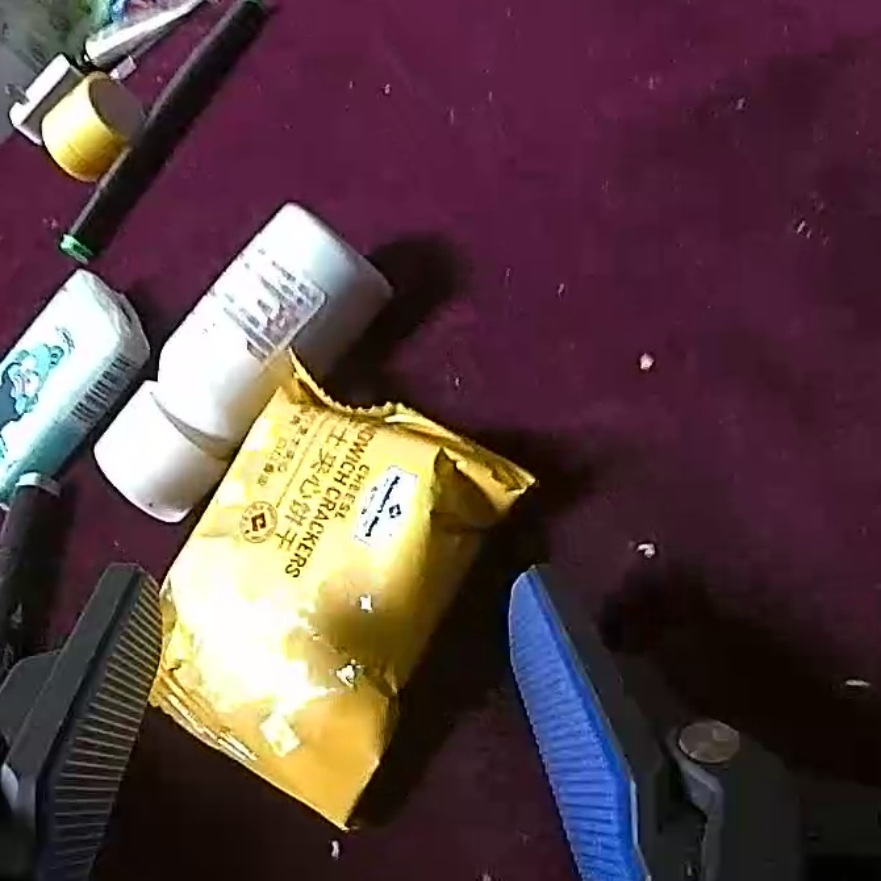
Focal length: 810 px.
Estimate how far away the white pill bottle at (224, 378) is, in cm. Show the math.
Physical size: about 8.0 cm
Edge pixels: (122, 494), (345, 243)
Size in the image = sqrt((345 - 122)^2 + (494 - 243)^2) = 336 px
Distance = focal length * physical size / size in the image = 810 * 8.0 / 336 = 19.3 cm
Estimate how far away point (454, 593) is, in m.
0.136
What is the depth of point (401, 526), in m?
0.133
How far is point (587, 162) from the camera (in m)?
0.179
